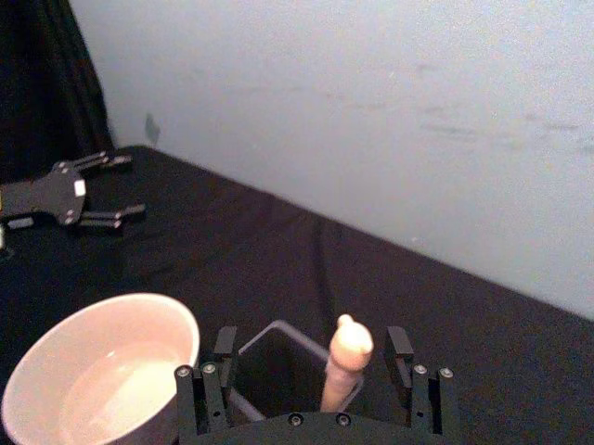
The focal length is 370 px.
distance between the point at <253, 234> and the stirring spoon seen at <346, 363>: 369 millimetres
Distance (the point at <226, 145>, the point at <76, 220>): 348 millimetres
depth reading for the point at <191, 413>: 114 millimetres
